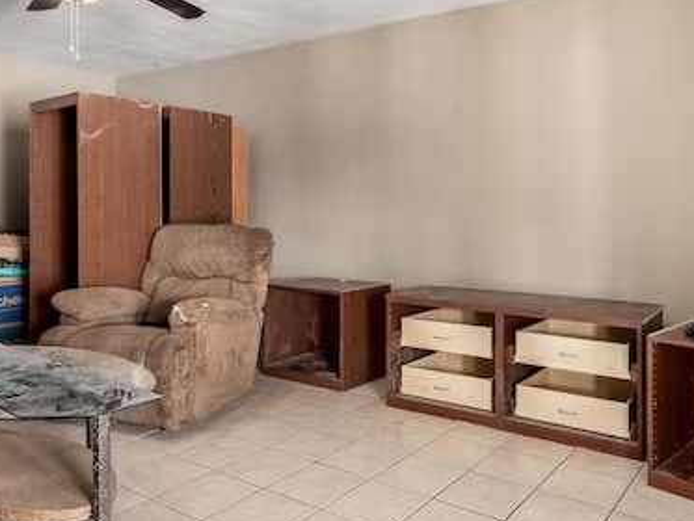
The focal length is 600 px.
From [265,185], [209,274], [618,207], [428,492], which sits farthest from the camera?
[265,185]

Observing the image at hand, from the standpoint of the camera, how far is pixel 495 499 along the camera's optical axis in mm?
2291

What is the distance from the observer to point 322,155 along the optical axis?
14.2ft

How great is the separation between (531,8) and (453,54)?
55cm

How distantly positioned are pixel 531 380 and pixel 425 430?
589mm

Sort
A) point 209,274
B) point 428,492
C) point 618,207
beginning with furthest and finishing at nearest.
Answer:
1. point 209,274
2. point 618,207
3. point 428,492

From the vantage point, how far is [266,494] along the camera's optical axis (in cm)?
240

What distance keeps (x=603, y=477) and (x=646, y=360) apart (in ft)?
1.78

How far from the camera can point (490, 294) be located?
10.8 ft

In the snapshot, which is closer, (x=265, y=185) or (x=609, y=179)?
(x=609, y=179)

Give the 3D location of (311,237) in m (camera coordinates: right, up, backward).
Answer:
(-0.25, 0.18, -4.47)

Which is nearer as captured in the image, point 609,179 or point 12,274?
point 609,179

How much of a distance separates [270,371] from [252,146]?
1812 millimetres

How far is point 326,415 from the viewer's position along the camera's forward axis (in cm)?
326

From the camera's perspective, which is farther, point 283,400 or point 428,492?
point 283,400

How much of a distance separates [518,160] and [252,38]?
86.9 inches

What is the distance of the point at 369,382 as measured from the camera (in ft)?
12.6

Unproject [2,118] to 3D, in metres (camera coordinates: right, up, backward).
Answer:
(-2.79, 1.18, -5.13)

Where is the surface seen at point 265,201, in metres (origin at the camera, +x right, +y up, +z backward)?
(-0.63, 0.47, -4.76)

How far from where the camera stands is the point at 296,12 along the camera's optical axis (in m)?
3.70

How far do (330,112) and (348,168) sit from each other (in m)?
0.44

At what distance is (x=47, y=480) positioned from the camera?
85.8 inches

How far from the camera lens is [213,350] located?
120 inches
